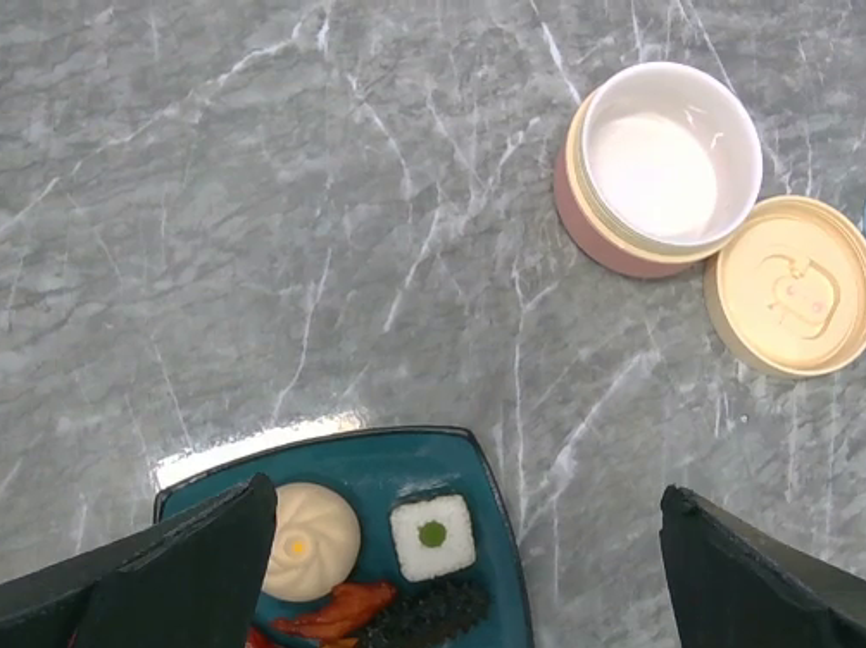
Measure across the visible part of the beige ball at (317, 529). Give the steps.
True span ≈ 5.7 cm
Endpoints: (306, 600), (324, 486)
Apparent span = √((324 − 306)² + (600 − 486)²) = 115 px
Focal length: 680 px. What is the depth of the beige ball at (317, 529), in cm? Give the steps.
Distance = focal length × true span / apparent span = 680 × 5.7 / 115 = 33.7 cm
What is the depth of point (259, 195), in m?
0.388
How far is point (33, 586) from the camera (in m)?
0.087
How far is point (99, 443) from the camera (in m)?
0.359
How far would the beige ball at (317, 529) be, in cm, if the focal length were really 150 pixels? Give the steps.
Distance = focal length × true span / apparent span = 150 × 5.7 / 115 = 7.4 cm
